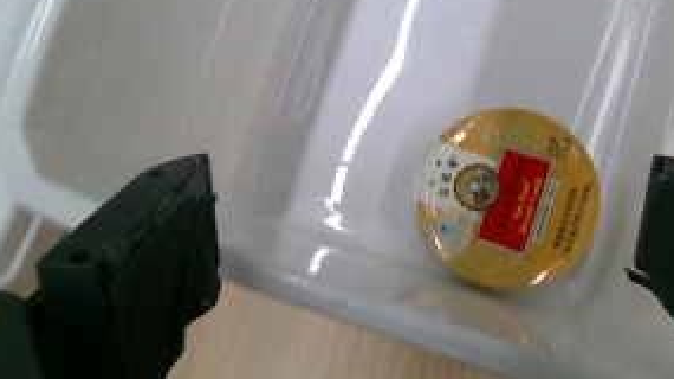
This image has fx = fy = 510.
The round gold-and-red disc is approximately 7.4 centimeters in width.
